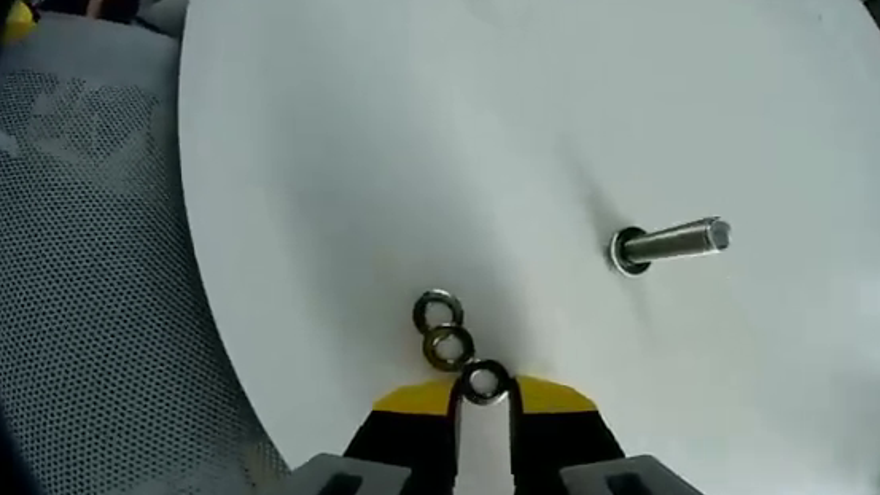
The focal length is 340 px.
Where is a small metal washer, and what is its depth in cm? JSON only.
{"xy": [443, 331], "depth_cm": 12.2}
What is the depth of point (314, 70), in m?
0.140
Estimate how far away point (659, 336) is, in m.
0.122
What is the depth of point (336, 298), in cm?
12.5
